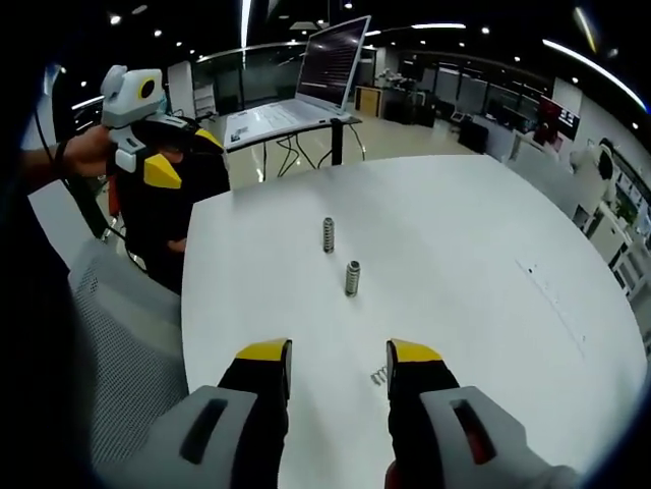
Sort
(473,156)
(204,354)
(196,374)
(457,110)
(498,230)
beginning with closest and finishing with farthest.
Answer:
(196,374) < (204,354) < (498,230) < (473,156) < (457,110)

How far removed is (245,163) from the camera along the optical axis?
252.4cm

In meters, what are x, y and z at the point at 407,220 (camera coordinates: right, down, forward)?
(0.137, -0.053, 0.384)

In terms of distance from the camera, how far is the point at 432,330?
0.235 metres

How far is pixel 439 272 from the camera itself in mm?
298

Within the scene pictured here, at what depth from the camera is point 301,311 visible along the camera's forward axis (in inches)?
10.12

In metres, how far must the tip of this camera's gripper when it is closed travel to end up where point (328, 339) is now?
0.114

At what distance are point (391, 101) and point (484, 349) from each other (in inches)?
197.48

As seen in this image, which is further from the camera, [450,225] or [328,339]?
[450,225]

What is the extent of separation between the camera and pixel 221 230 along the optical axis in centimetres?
36.4

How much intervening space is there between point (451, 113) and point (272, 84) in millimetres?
4410

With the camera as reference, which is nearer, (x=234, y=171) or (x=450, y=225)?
(x=450, y=225)

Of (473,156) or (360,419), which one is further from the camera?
(473,156)

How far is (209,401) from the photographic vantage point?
0.050 metres

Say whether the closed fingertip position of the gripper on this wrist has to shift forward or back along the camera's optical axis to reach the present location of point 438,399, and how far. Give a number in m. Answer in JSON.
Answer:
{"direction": "back", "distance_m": 0.074}

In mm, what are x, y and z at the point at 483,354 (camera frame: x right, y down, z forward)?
(192, 135, 203)

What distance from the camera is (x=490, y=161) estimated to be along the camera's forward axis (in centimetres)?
71.7

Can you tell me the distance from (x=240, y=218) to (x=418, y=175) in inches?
17.80

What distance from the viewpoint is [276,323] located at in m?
0.244

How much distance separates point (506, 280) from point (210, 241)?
0.528 meters

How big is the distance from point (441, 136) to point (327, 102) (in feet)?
14.591

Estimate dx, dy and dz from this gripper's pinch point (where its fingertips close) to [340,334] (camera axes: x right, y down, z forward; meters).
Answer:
(0.003, 0.037, 0.111)

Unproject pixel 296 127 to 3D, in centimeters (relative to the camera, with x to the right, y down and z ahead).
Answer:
(-7.3, -23.7, 37.0)

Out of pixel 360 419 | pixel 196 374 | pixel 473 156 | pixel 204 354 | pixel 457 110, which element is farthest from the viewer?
pixel 457 110

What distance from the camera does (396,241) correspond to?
1.126 feet

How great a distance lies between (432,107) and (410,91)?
63.4cm

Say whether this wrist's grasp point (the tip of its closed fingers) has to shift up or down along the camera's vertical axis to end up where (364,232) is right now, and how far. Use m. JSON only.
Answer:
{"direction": "up", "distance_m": 0.089}
